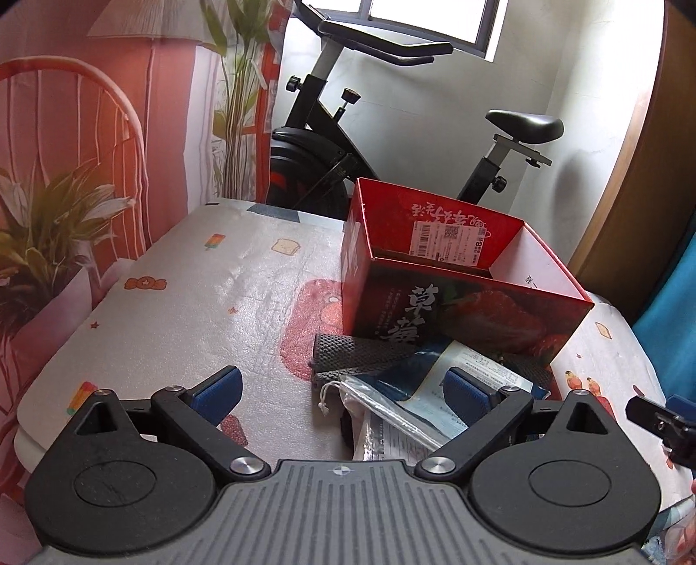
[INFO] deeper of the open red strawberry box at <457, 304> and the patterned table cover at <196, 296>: patterned table cover
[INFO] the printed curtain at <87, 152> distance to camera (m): 0.253
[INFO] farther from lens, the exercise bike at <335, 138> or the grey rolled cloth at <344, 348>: exercise bike
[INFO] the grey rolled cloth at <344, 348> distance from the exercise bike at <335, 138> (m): 0.793
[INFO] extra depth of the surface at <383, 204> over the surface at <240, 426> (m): 0.215
